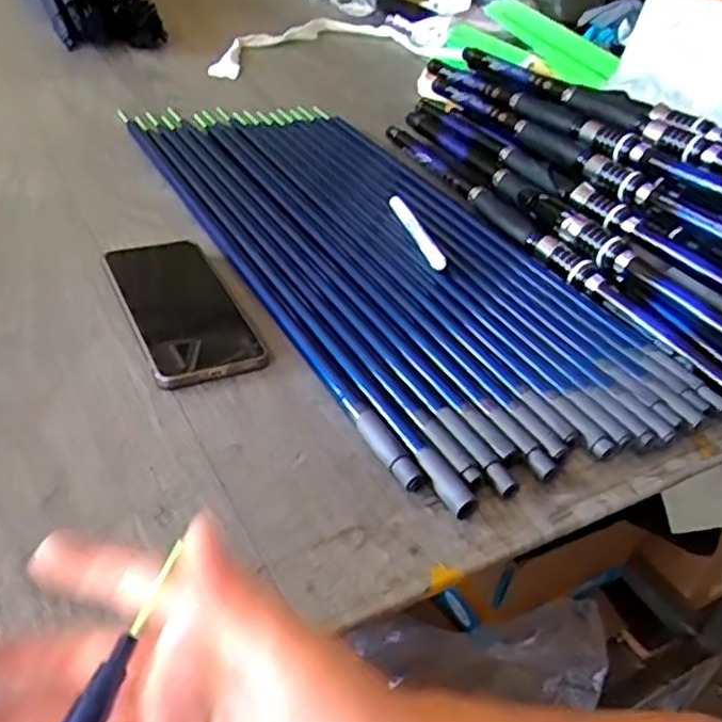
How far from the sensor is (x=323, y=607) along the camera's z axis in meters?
0.351

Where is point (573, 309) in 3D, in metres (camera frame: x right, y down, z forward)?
(0.170, -0.041, 0.580)

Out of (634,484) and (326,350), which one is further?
(326,350)

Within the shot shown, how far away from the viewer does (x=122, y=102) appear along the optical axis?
0.846m

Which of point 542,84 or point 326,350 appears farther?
point 542,84

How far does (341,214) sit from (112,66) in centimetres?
48.7

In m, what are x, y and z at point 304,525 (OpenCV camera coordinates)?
(-0.030, 0.088, 0.388)

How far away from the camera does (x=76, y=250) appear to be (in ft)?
1.915

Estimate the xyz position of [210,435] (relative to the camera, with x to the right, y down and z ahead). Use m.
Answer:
(-0.090, 0.045, 0.434)

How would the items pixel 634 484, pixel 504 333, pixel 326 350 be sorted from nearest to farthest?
pixel 634 484, pixel 326 350, pixel 504 333

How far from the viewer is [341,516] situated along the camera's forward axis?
39.4cm

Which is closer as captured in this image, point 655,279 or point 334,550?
point 334,550

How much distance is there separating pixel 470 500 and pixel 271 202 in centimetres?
37.9

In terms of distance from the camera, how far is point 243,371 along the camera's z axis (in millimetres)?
479

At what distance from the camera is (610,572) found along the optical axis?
115.6 cm

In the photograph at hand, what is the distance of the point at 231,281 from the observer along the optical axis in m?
0.561

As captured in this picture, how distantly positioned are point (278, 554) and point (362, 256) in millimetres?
299

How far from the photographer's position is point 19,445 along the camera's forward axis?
1.356 feet

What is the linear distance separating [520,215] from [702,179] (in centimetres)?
15.4

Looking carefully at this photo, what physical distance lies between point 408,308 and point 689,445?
21.5 cm

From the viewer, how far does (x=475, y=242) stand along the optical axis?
2.143 ft

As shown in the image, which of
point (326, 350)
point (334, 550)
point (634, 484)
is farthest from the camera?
point (326, 350)

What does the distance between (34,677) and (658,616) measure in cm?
114.8
